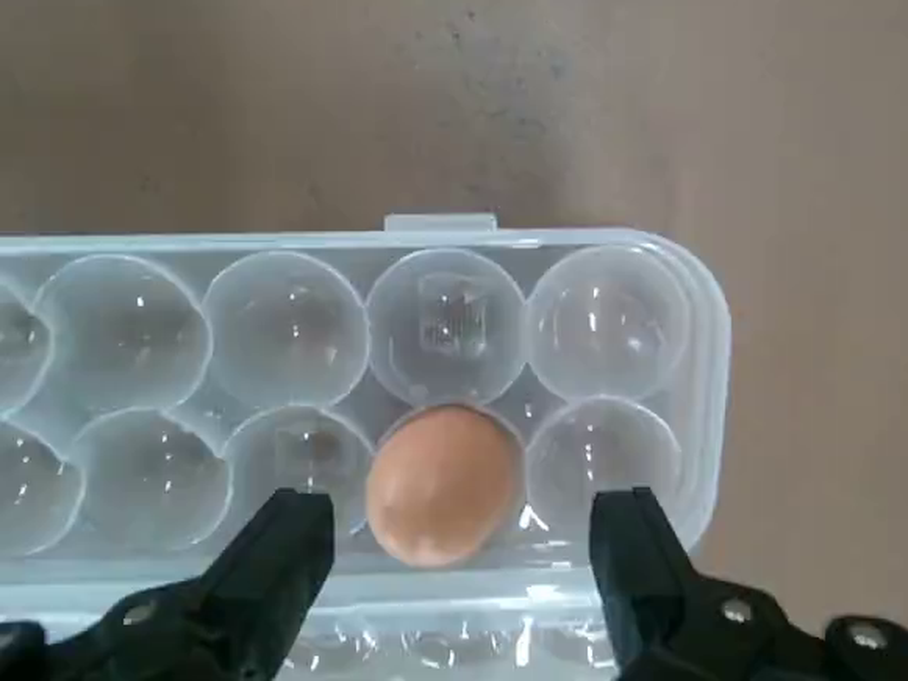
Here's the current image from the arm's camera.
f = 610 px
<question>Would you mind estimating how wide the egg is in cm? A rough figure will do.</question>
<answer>5cm</answer>
